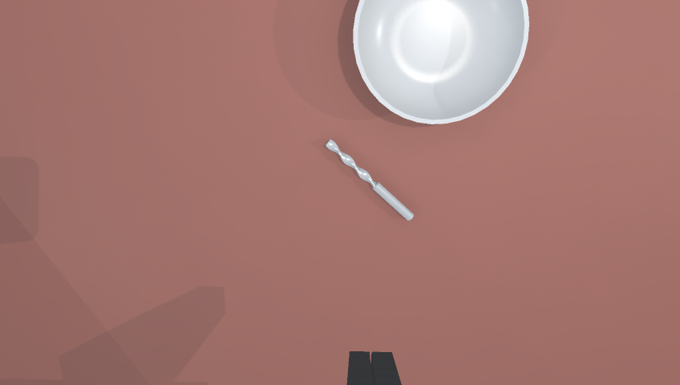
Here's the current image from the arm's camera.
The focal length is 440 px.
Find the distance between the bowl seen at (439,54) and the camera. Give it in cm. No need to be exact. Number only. 30
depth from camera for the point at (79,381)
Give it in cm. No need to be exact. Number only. 38
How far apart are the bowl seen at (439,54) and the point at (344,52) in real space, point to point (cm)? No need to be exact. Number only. 7
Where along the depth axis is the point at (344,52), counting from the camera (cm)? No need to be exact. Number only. 30
